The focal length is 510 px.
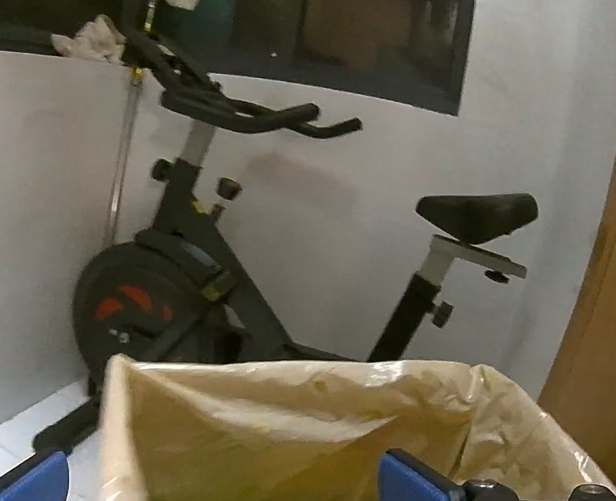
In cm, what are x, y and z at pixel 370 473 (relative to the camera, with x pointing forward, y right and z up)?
(35.9, 5.1, -16.4)

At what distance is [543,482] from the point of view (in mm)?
295

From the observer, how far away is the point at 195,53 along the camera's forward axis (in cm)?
148.8

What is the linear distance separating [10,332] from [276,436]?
1.08 meters

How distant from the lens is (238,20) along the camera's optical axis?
58.12 inches

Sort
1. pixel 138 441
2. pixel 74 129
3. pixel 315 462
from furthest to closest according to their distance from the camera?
pixel 74 129
pixel 315 462
pixel 138 441

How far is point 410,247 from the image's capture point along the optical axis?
1239 millimetres

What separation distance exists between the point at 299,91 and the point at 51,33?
685 mm

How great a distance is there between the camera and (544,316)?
44.65 inches

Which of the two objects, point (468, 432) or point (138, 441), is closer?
point (138, 441)

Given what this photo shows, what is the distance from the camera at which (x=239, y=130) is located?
34.15 inches

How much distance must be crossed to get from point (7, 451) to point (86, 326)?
401 millimetres

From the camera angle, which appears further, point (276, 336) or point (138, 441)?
point (276, 336)

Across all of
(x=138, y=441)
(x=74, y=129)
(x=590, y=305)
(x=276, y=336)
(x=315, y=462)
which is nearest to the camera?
(x=138, y=441)

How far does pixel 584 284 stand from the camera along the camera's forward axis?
2.147ft

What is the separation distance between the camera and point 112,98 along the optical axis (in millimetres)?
1351

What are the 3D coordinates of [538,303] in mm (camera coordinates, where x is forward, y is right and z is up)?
(1139, 555, -107)

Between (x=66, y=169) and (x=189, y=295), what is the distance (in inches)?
19.47

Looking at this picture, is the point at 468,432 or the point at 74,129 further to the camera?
the point at 74,129

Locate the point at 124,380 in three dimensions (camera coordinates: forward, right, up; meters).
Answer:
(0.266, -0.102, -0.072)

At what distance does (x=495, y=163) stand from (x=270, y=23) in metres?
0.76

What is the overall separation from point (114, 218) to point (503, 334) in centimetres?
111.5

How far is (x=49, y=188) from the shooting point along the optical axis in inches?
46.59
